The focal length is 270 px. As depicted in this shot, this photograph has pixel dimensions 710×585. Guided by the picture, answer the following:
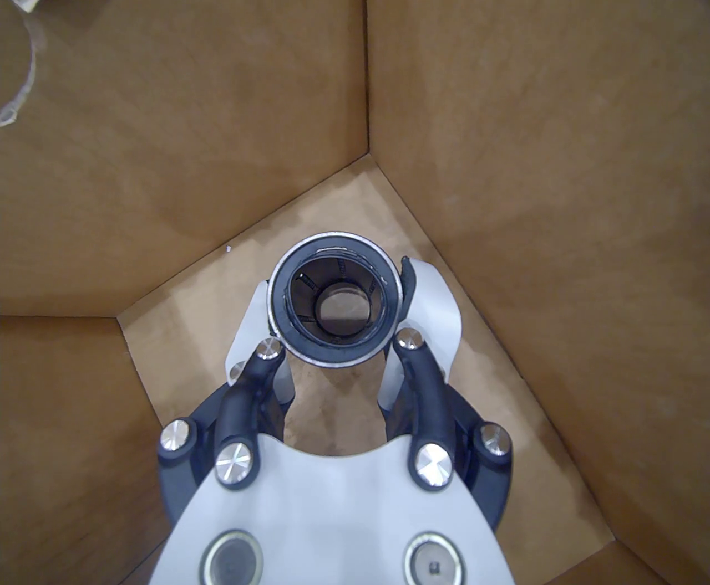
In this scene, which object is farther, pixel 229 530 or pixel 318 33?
pixel 318 33

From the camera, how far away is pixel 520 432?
145 mm

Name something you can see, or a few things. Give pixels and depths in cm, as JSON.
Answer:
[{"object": "dark hollow metal cylinder", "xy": [293, 338], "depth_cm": 9.7}, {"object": "brown cardboard box", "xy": [500, 165], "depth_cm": 7.7}, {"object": "held cylinder", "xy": [334, 260], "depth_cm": 10.5}]

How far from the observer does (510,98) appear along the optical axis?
6.0 cm

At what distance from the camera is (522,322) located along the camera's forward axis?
11.7 centimetres

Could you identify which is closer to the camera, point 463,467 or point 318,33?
point 463,467

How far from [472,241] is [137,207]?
0.496 feet

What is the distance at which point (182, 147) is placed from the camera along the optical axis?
100 mm

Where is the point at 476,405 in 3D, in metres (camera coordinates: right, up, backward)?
(0.076, -0.072, -0.150)

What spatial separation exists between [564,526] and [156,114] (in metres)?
0.280

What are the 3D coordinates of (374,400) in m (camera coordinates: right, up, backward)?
(0.017, -0.072, -0.158)

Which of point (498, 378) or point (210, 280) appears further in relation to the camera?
point (210, 280)

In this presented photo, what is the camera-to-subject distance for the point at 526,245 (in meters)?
0.087

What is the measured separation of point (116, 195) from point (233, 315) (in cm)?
9.4

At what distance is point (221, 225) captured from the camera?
0.519ft

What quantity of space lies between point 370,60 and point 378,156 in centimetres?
6.1

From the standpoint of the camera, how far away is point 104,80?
0.220 ft

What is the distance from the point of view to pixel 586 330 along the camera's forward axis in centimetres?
8.1
